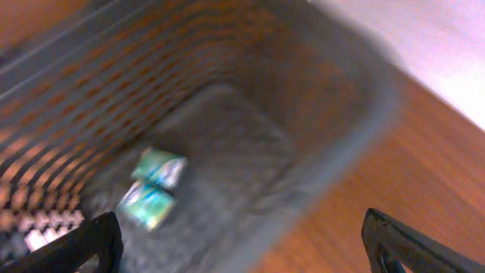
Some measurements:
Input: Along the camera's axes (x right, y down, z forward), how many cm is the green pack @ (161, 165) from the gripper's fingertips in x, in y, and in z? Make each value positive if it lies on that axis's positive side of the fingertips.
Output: (-14.3, 1.6, 33.3)
